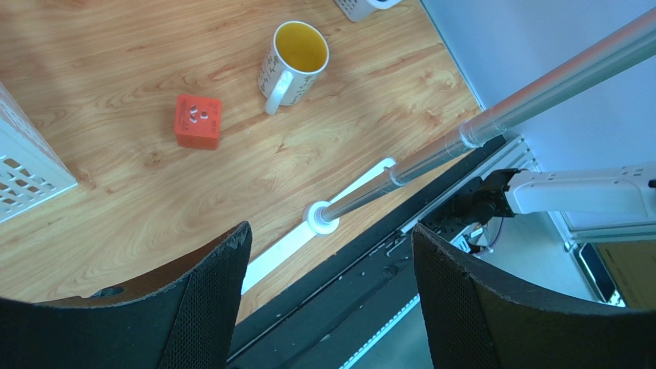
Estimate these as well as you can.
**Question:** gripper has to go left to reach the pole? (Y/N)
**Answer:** N

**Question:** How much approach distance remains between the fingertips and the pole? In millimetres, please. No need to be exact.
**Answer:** 69mm

